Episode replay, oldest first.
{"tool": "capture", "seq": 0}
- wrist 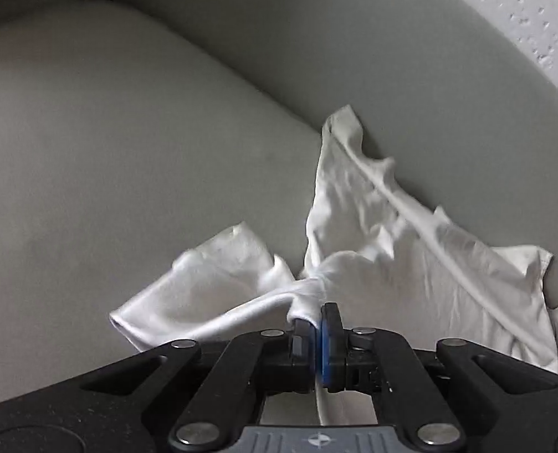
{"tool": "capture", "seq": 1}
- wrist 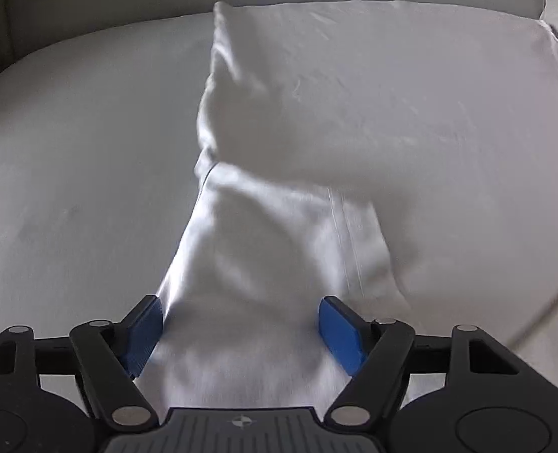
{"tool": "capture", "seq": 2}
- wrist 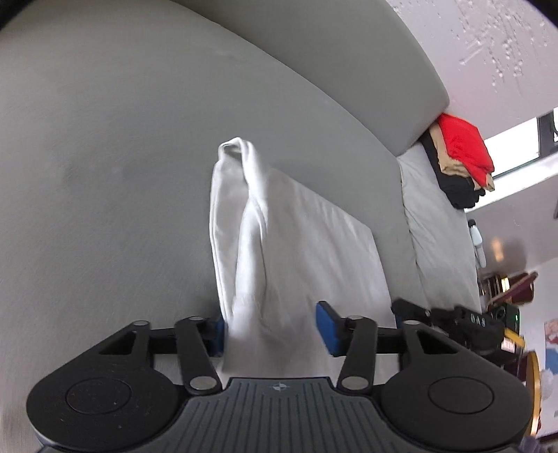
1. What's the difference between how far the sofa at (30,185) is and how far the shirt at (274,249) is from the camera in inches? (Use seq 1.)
2.0 in more distance.
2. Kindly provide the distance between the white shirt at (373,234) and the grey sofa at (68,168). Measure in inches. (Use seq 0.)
Best guess: 11.5 in.
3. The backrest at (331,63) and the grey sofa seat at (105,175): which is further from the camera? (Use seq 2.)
The backrest sits farther back.
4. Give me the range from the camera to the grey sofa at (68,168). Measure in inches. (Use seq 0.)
Looks like 10.7 in.
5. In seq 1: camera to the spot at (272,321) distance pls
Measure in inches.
Roughly 5.4 in.
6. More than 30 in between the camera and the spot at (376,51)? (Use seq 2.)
no
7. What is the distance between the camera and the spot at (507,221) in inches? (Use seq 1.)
Approximately 6.6 in.
